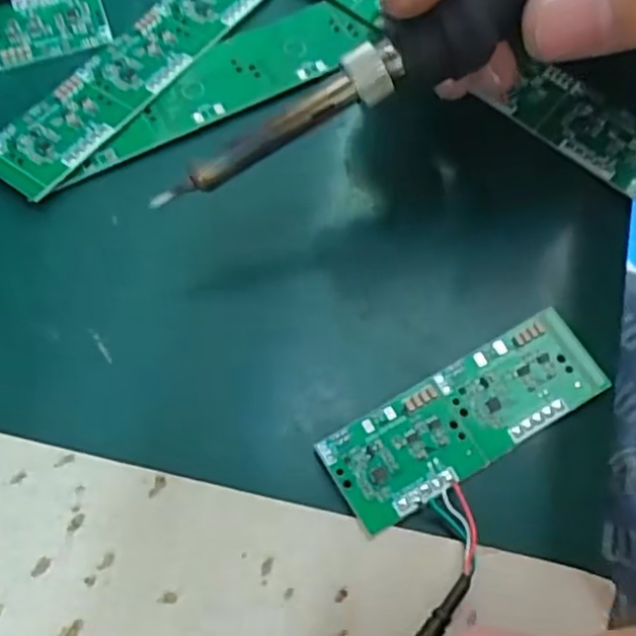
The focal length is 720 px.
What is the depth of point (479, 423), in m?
0.176
